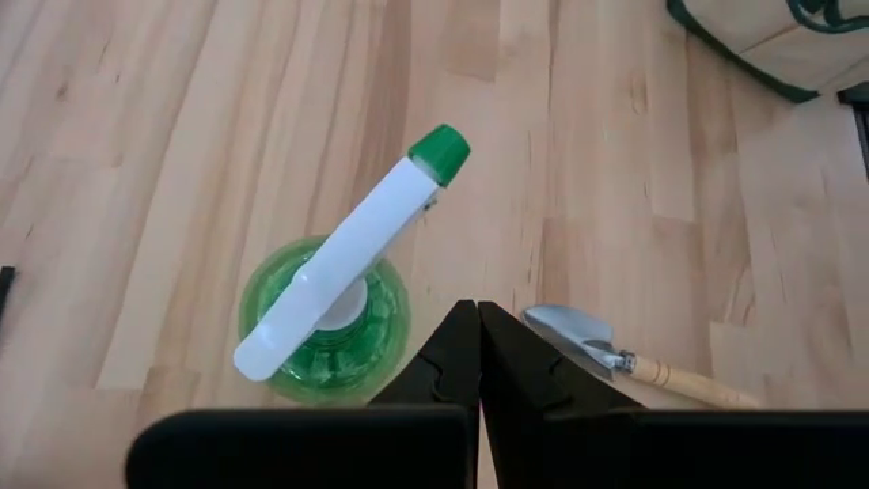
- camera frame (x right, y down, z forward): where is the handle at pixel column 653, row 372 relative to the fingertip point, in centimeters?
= (13.5, 6.5, 18.5)
